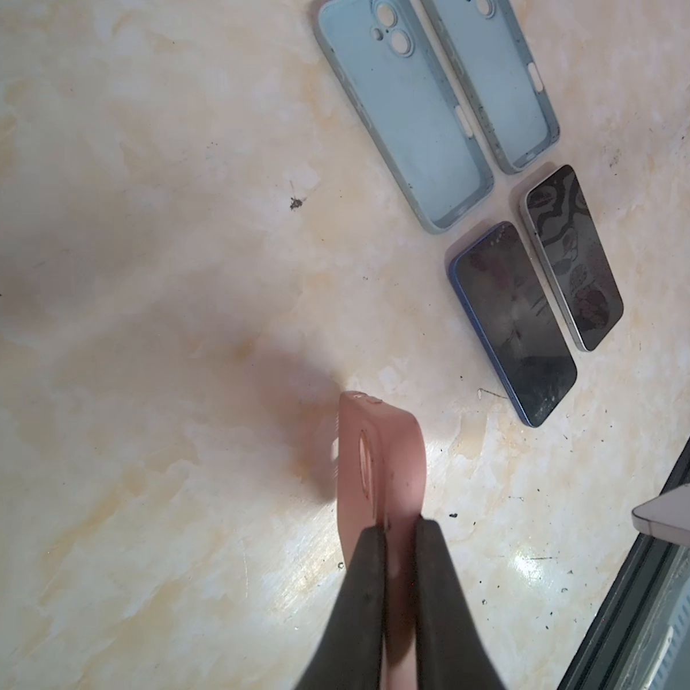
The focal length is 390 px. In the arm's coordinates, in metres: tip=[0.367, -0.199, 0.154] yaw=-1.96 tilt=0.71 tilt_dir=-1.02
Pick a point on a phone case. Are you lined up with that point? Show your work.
Phone case: pixel (395, 82)
Where the gripper would land, going straight down: (282, 443)
Offset right in the image ~ 0.070 m
Offset up in the image ~ 0.224 m
Image right, in the arm's axes = (cos(yaw), sin(yaw)) = (cos(-1.96), sin(-1.96)) = (-0.379, -0.925)
Image up, in the arm's axes = (-sin(yaw), cos(yaw)) = (0.925, -0.379)
Move = offset right * image right + offset up * image up = 0.070 * (-0.379, -0.925) + 0.224 * (0.925, -0.379) = (0.181, -0.150) m
Target = tip + move = (0.367, -0.199) + (0.181, -0.150) = (0.548, -0.349) m
Distance to move = sqrt(0.181**2 + (-0.150)**2) = 0.235 m
Lined up (within 0.02 m)? 0.235 >= 0.02, so no
